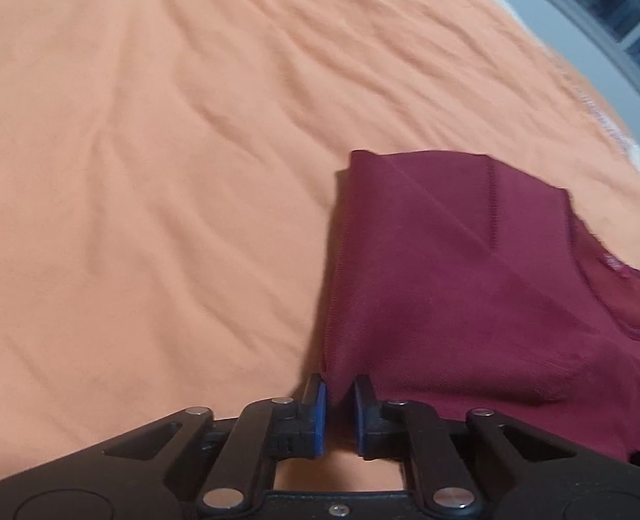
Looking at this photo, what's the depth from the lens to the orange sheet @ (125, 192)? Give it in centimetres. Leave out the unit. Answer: 16.9
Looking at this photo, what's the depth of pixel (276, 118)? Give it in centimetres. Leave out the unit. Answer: 22.6
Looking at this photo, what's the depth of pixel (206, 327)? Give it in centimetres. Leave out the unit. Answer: 15.7
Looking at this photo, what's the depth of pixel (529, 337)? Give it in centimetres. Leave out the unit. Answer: 19.7
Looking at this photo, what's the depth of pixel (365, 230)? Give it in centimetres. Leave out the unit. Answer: 19.3
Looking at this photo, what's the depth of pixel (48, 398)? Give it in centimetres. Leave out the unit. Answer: 11.7
